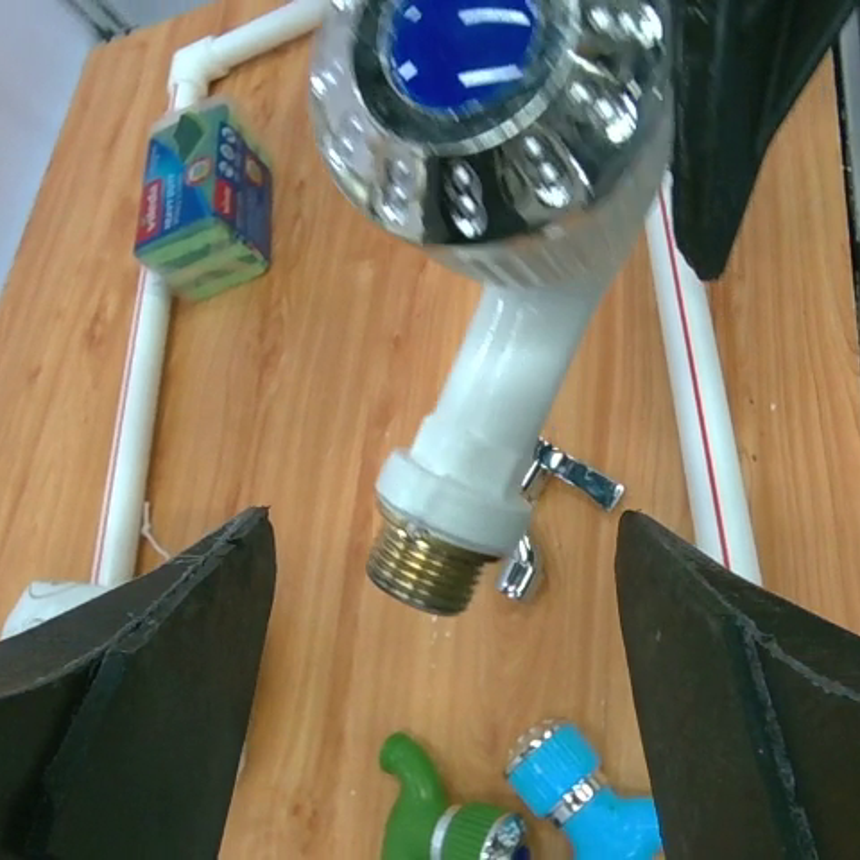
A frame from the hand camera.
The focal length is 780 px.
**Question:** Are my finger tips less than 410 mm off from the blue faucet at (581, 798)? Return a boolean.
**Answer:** true

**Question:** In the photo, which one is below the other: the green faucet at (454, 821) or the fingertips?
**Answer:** the green faucet at (454, 821)

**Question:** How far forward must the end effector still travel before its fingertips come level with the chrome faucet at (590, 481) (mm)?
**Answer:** 148 mm

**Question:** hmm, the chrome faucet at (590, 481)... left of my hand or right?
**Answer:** right

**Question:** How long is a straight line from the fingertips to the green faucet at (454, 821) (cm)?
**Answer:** 24.2 cm

